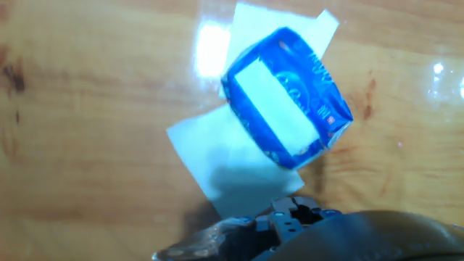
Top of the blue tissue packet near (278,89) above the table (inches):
1.8
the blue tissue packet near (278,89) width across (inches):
4.7
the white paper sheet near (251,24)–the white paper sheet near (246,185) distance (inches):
8.0
